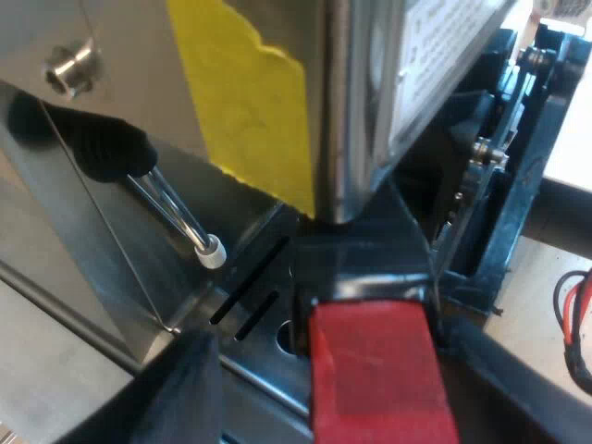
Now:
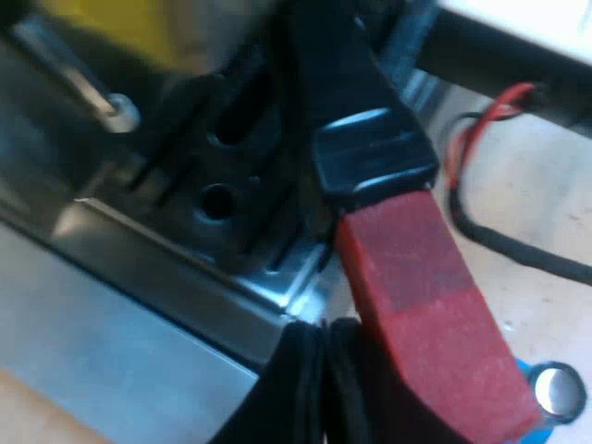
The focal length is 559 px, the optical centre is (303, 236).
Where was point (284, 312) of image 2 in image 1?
out of view
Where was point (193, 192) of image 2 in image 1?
[272, 325]
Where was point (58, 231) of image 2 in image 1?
[147, 359]
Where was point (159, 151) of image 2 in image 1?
[241, 286]
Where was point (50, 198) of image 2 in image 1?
[142, 328]
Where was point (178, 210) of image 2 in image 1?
[257, 342]
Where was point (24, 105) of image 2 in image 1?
[134, 244]
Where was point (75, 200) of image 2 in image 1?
[164, 330]
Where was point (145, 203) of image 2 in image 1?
[227, 334]
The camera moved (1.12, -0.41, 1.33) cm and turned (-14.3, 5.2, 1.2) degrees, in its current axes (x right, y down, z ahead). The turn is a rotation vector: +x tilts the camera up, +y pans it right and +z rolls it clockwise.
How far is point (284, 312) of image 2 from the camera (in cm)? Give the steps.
Same point in image 1: out of view, so can't triangulate
Depth ≈ 24.5 cm
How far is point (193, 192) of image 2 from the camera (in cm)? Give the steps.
Same point in image 1: (272, 325)
Lens distortion: small
Corrected for the turn = (272, 325) rotated by (14.3, -5.2, -1.2) degrees = (221, 186)
Disparity in x = 221 − 193 = 28 px
Pixels from centre = 221 − 303 = -82 px
Depth = (focal length × move right − pixels from centre × move ahead) / disparity = (559 × 1.12 − (-82) × 1.33) / 28 = (626.08 − (-109.06)) / 28 = 735.14 / 28 = 26.3 cm
